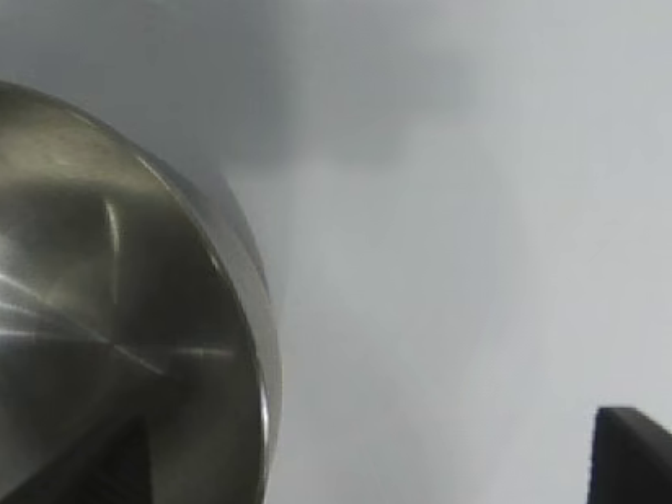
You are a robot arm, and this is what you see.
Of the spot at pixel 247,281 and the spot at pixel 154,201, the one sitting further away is the spot at pixel 154,201.
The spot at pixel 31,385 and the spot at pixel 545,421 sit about 20.5 centimeters from each other.
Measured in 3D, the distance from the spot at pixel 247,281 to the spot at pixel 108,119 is 11.2 centimeters.
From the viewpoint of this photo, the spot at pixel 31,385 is 34.5 centimeters away.
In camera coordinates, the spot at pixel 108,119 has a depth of 34.5 centimeters.
